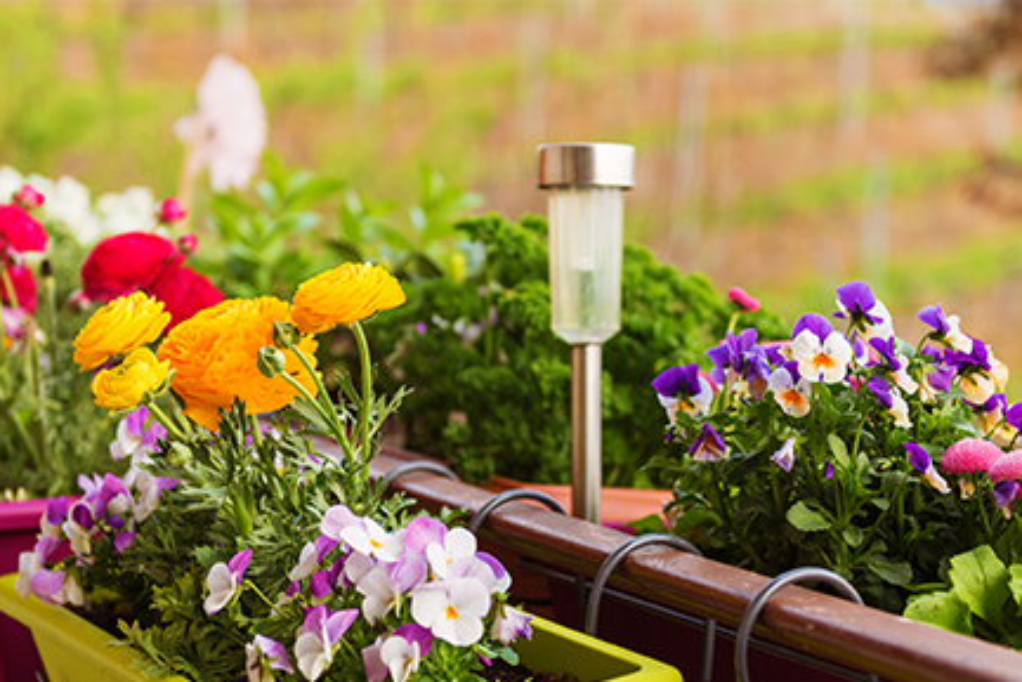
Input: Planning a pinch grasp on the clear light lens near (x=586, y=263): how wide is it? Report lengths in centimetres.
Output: 3.7
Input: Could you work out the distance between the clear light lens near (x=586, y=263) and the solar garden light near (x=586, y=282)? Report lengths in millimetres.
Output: 10
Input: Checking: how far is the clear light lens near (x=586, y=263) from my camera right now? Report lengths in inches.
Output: 45.0
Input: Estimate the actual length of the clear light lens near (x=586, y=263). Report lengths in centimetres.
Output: 8.3
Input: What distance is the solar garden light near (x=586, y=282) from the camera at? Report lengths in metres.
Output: 1.146
